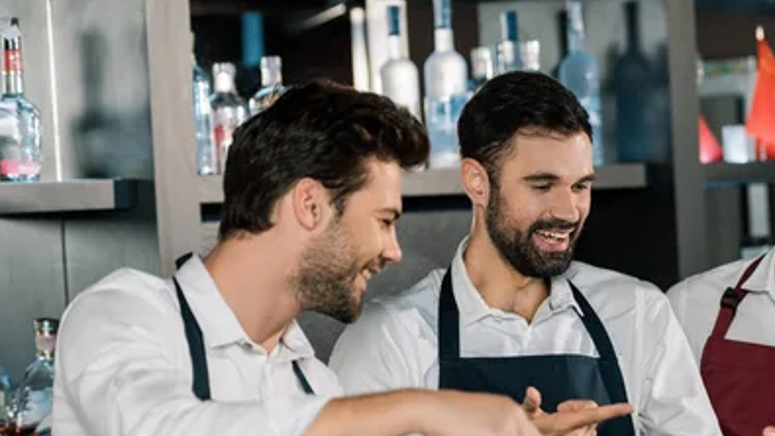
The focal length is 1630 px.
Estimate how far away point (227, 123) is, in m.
3.166
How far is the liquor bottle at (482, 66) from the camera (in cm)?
348.7
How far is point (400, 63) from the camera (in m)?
3.426
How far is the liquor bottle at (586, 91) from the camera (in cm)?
366.0
